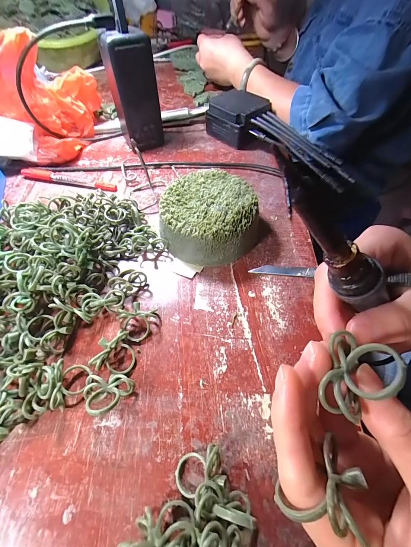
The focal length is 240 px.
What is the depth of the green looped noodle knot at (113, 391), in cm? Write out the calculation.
Opposite edges: (83, 391), (133, 391)
Actual size ≈ 3.6 cm
Size in pixels = 133 − 83 = 50 px
Depth = focal length × actual size / size in pixels = 240 × 3.6 / 50 = 17.3 cm
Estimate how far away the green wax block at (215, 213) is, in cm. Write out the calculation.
Opposite edges: (159, 218), (259, 218)
Actual size ≈ 10.8 cm
Size in pixels = 259 − 159 = 100 px
Depth = focal length × actual size / size in pixels = 240 × 10.8 / 100 = 25.9 cm
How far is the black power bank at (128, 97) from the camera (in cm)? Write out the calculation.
Opposite edges: (123, 33), (143, 151)
Actual size ≈ 16.4 cm
Size in pixels = √((143 − 123)² + (151 − 33)²) = 120 px
Depth = focal length × actual size / size in pixels = 240 × 16.4 / 120 = 32.8 cm
